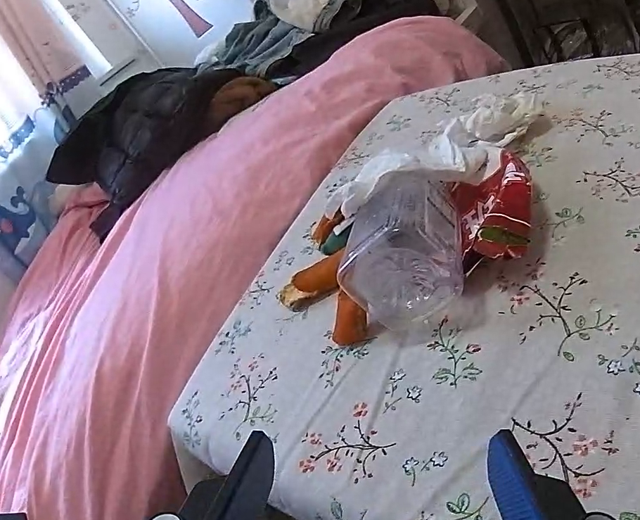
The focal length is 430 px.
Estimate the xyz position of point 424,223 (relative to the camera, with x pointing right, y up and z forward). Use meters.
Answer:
(0.055, 0.020, 0.229)

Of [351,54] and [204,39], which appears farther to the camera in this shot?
[204,39]

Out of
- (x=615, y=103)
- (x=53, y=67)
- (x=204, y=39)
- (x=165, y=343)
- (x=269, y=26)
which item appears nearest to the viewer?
(x=615, y=103)

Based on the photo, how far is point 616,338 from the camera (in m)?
0.17

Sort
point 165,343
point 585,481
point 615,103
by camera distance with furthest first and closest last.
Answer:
point 165,343 → point 615,103 → point 585,481

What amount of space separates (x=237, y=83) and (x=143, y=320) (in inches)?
29.90

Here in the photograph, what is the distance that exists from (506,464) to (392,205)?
17.8 cm

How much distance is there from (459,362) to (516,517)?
0.484 ft

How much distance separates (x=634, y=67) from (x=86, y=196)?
4.521 feet

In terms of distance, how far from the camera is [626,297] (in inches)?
7.20

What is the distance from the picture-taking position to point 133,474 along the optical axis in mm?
326

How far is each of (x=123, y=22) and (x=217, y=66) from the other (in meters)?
0.83

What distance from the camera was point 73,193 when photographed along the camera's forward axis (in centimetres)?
125.0

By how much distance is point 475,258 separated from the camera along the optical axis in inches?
9.86

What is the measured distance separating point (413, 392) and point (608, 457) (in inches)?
4.37

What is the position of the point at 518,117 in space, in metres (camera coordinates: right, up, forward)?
(0.163, 0.127, 0.329)

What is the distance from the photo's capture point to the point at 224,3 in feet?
4.33

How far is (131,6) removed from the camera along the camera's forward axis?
57.86 inches

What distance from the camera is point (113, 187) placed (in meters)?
0.95

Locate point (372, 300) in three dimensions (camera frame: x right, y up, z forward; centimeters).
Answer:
(3.0, -2.3, 24.6)

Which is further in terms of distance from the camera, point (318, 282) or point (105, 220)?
point (105, 220)

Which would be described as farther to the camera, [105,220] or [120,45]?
[120,45]

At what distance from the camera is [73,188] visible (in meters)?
1.25
